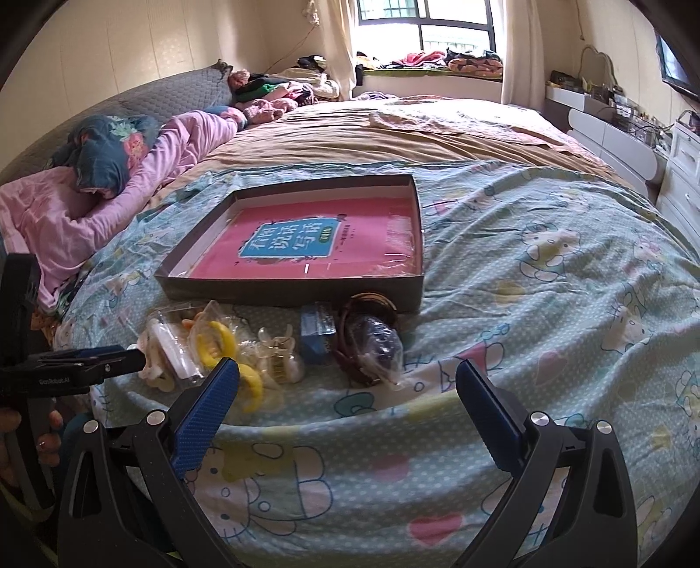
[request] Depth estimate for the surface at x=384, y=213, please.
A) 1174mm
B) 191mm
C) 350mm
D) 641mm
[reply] C)
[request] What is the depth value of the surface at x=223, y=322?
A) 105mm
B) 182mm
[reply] B)
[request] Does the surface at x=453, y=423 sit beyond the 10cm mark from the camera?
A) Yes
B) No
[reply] A)
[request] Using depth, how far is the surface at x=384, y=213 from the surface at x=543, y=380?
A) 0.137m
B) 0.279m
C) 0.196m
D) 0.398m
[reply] B)
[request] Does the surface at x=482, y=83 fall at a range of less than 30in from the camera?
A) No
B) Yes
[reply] A)
